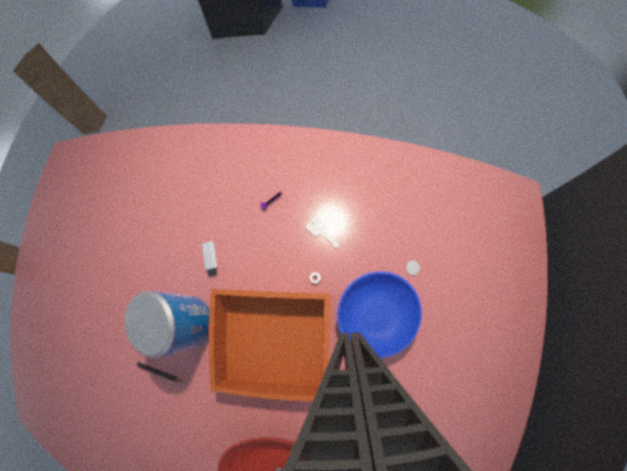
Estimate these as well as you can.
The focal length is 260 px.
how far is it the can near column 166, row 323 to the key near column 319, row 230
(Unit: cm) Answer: Straight line: 22.7 cm.
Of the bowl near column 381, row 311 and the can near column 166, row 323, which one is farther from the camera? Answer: The farther one is the bowl.
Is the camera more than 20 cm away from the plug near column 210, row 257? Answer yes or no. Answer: Yes.
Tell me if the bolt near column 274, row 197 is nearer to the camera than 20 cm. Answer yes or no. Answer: No.
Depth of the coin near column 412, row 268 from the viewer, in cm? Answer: The depth is 33.9 cm.
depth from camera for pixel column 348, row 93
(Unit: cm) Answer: Estimated at 134.6 cm.
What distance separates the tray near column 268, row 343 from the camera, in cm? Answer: Depth: 32.1 cm.
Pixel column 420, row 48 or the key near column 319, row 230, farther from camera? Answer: Pixel column 420, row 48, it's more distant.
